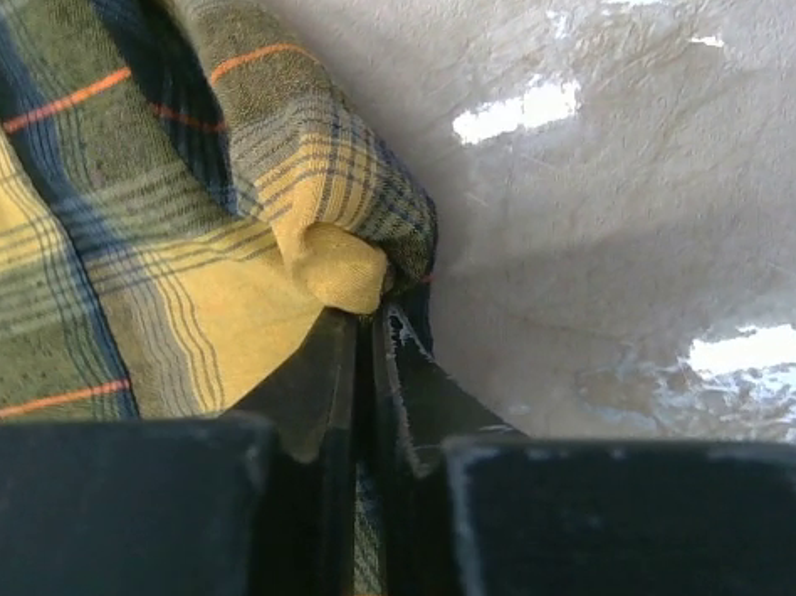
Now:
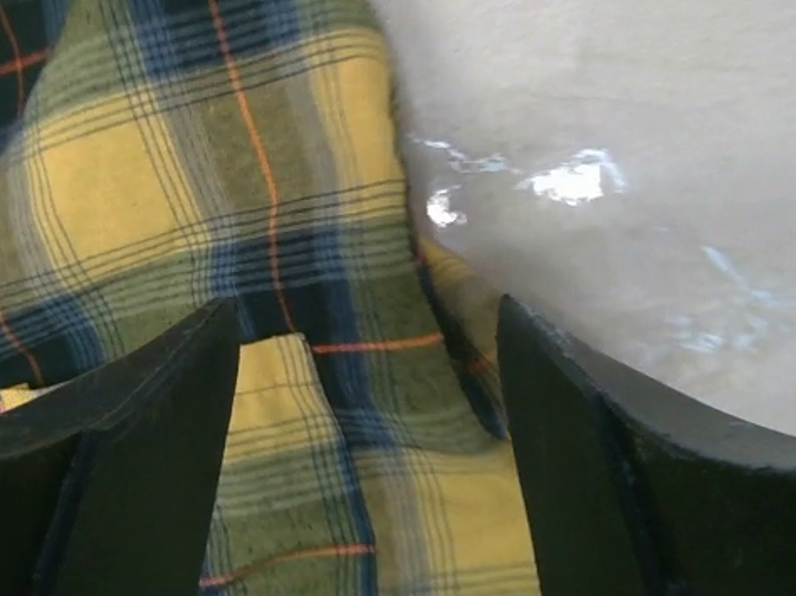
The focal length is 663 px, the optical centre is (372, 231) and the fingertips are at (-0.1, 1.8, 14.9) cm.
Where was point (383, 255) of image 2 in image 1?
out of view
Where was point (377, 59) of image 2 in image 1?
out of view
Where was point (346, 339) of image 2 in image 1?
[33, 104]
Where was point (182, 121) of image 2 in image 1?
out of view
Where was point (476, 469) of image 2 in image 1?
[209, 255]
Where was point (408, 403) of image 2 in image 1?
[101, 171]
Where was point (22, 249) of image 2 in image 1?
out of view
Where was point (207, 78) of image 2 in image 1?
out of view
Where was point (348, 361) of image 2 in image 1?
[39, 133]
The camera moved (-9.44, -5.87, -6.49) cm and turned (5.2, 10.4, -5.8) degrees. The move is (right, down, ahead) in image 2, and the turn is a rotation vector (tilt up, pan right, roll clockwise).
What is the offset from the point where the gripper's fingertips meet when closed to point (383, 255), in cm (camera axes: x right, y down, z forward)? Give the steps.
Same point in image 1: out of view, so can't triangulate
Depth by eye ≈ 19.4 cm
Right of the camera = (x - centre x) * depth / focal length = (383 - 372) * 19.4 / 663 = 0.3 cm
Down from the camera = (y - centre y) * depth / focal length = (255 - 231) * 19.4 / 663 = 0.7 cm
Offset = (right, down, depth) - fingertips = (0.3, 0.7, 19.4) - (-0.1, 1.8, 14.9) = (0.4, -1.1, 4.5) cm
Between the fingers? no
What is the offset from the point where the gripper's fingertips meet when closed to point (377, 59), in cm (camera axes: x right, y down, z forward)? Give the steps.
Same point in image 1: out of view, so can't triangulate
Depth by eye ≈ 19.6 cm
Right of the camera = (x - centre x) * depth / focal length = (377 - 372) * 19.6 / 663 = 0.1 cm
Down from the camera = (y - centre y) * depth / focal length = (59 - 231) * 19.6 / 663 = -5.1 cm
Offset = (right, down, depth) - fingertips = (0.1, -5.1, 19.6) - (-0.1, 1.8, 14.9) = (0.2, -6.9, 4.7) cm
Between the fingers? no
